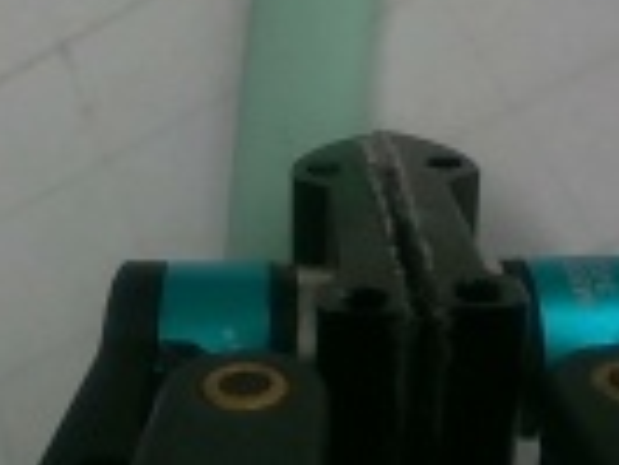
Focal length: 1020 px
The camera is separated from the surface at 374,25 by 4.9 inches.
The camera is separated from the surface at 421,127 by 4.7 inches.
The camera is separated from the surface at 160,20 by 5.2 inches.
